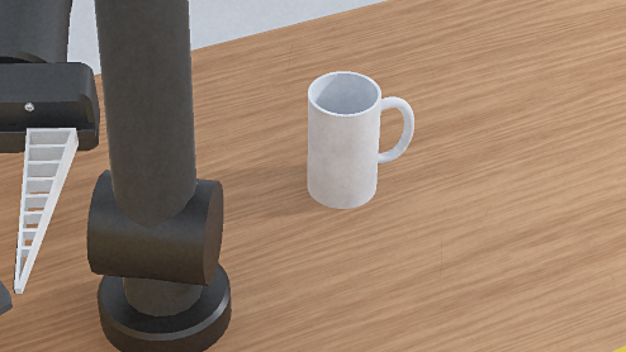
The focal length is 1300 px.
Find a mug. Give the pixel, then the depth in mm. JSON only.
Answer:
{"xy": [349, 138], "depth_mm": 1174}

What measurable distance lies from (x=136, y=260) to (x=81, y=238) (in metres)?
0.189

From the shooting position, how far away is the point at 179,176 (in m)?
0.996

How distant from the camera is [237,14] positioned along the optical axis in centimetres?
291.8

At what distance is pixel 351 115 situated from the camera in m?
1.158

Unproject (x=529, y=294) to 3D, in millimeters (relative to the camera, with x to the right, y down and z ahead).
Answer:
(193, 106, 1148)

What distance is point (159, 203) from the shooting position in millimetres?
1002

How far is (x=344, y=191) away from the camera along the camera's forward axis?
121.7 centimetres

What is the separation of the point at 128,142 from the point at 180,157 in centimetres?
4.2

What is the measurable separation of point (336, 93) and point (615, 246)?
0.297 m

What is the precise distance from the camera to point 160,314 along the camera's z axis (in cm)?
107.7

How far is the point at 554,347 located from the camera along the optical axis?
1.101 metres

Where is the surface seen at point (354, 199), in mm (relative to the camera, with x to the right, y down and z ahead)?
(39, 22, 1225)

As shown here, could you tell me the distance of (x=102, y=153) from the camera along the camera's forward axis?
1.288 metres
